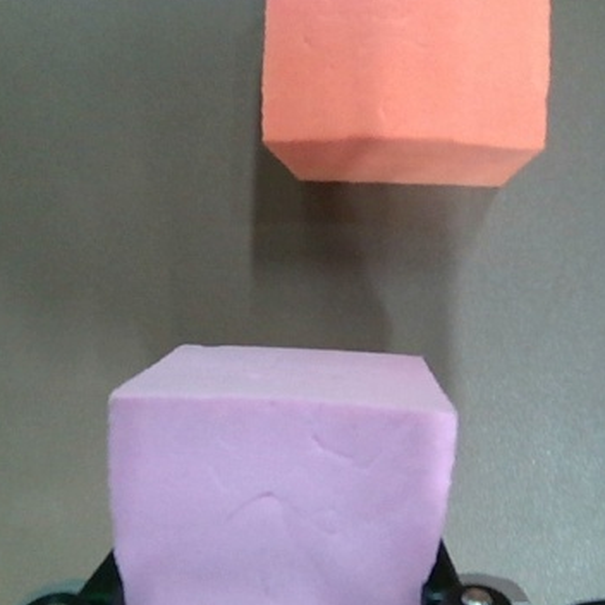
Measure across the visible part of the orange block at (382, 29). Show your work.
Real size ~ 6.2 cm
Opposite edges: (265, 28), (549, 32)
Size in the image = sqrt((549 - 265)**2 + (32 - 28)**2) = 284 px
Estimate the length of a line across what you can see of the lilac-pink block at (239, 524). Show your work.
Real size ~ 5.6 cm
Opposite edges: (114, 524), (442, 524)
Size in the image = 442 - 114 = 328 px
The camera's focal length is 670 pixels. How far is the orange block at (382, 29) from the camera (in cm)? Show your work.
Distance from the camera = focal length * real size / size in the image = 670 * 6.2 / 284 = 14.6 cm
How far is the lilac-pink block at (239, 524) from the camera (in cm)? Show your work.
Distance from the camera = focal length * real size / size in the image = 670 * 5.6 / 328 = 11.4 cm
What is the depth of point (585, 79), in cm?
19.6
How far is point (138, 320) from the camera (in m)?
0.21
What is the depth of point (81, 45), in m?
0.21
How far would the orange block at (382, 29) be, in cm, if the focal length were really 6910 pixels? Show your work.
Distance from the camera = focal length * real size / size in the image = 6910 * 6.2 / 284 = 150.9 cm
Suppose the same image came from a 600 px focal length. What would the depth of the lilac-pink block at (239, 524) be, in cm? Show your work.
Distance from the camera = focal length * real size / size in the image = 600 * 5.6 / 328 = 10.2 cm
